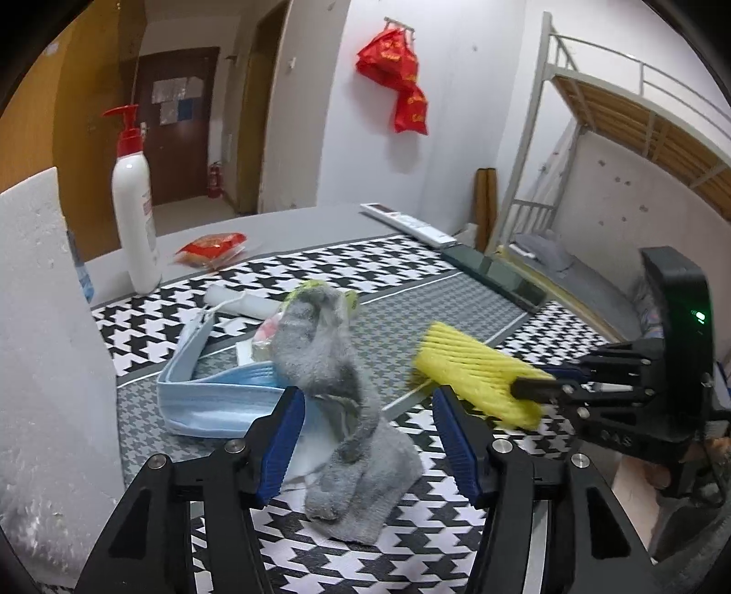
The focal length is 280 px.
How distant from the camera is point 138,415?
0.136 m

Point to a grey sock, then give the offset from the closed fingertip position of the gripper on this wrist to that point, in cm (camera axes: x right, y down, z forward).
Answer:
(338, 393), offset (-1.4, 0.2, 0.3)

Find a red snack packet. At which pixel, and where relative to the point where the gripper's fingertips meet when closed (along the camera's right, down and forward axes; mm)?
[213,245], offset (-180, -120, 155)

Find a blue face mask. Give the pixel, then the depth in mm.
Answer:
(215, 398), 125 mm

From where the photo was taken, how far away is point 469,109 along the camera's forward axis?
1452mm

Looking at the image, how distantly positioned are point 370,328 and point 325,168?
121.3 centimetres

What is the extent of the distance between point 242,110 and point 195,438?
2.752m

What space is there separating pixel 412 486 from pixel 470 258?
0.333 metres

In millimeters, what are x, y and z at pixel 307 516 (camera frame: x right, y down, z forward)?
(-31, 103, 117)

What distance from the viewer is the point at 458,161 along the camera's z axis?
5.624 feet

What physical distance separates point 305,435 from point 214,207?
3247 millimetres

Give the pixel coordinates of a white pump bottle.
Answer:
[135,210]

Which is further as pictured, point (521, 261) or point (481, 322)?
point (521, 261)

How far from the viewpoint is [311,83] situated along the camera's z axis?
1037 mm

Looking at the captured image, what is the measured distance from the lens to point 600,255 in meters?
1.499

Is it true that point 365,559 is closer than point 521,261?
Yes

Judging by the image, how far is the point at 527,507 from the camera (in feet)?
0.158

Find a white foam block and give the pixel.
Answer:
[41,343]

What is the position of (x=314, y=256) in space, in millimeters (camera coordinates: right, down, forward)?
(-67, -78, 343)

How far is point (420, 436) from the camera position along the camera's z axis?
170mm

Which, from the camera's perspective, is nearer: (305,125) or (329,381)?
(329,381)

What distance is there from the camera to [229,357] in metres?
0.195
